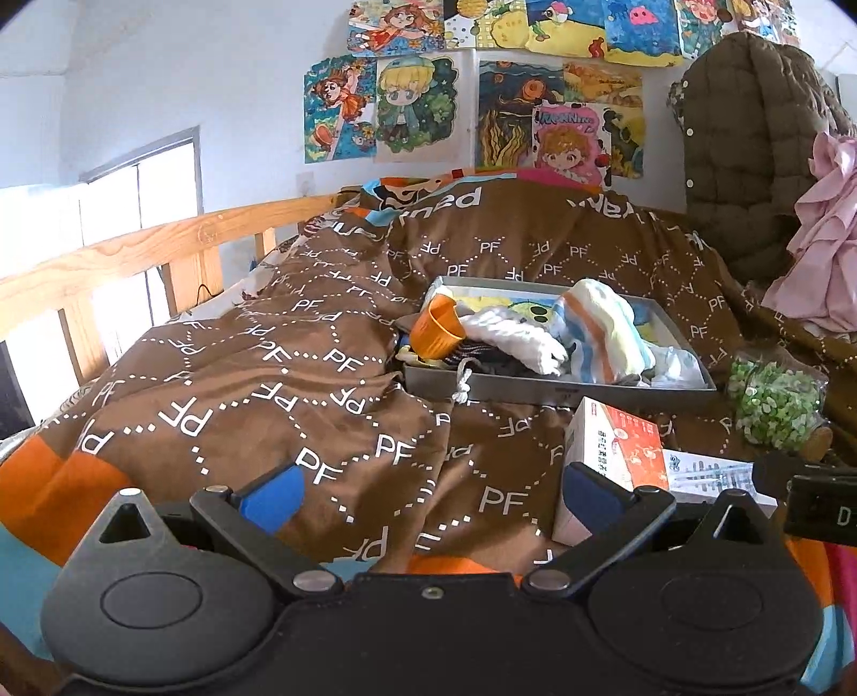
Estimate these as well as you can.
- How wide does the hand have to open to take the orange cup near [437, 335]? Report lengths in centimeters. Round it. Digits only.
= 5
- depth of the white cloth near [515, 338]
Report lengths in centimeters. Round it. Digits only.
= 38
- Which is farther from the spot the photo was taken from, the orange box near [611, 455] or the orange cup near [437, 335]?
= orange cup
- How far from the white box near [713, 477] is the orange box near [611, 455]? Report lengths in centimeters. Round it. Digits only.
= 11
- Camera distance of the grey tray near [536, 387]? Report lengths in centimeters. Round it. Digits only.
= 40
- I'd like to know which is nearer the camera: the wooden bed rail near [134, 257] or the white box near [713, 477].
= white box
